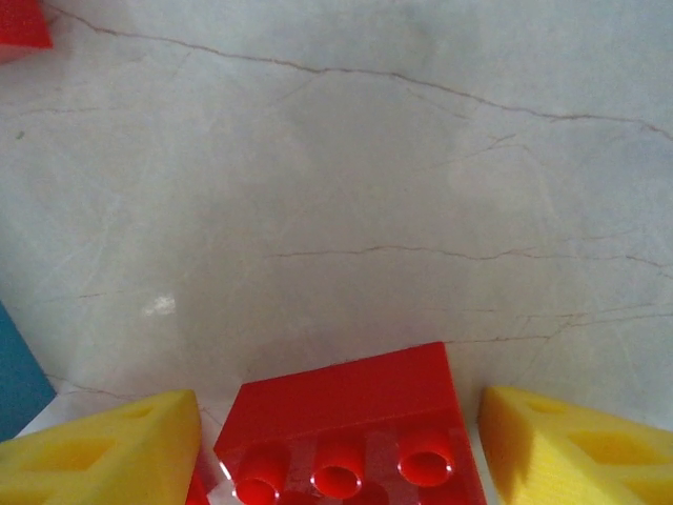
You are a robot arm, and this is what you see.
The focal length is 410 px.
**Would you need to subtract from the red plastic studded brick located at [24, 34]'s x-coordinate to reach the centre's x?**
no

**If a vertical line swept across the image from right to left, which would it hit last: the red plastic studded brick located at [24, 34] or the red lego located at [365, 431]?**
the red plastic studded brick

